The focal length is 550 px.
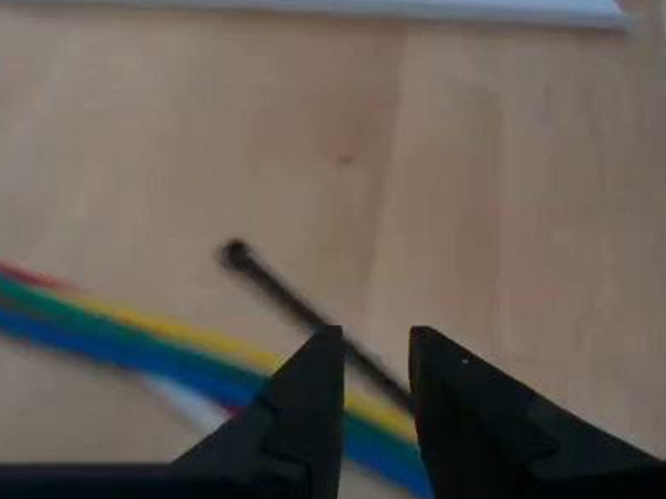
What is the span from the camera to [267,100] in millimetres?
205

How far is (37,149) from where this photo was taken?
0.576 ft

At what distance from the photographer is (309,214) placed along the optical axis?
0.183 metres

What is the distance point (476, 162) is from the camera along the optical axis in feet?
0.691

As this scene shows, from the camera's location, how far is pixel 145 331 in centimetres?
15.0

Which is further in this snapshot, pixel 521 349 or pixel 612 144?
pixel 612 144

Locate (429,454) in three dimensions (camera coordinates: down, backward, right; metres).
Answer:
(0.034, -0.091, 0.016)

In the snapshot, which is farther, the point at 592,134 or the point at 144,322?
the point at 592,134

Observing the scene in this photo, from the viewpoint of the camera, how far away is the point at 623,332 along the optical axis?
0.608 feet

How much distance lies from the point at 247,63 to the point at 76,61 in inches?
2.42

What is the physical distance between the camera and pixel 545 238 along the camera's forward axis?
199 mm

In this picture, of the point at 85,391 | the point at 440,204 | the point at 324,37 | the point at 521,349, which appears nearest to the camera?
the point at 85,391

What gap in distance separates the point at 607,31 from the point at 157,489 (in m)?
0.304

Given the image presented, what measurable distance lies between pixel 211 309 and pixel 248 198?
0.042 m

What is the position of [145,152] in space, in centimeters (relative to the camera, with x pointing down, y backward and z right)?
(-3.2, -18.3, -6.3)

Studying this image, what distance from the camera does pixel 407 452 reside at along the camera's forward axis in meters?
0.150

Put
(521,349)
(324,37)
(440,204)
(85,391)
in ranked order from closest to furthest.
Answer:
(85,391), (521,349), (440,204), (324,37)

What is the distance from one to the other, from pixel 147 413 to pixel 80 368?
0.022m

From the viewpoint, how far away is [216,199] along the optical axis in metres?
0.179

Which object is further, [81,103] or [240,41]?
[240,41]

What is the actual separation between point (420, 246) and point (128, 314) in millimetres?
95

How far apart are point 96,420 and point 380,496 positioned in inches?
3.01

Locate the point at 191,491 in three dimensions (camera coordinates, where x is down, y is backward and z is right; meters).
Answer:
(0.016, -0.035, -0.009)
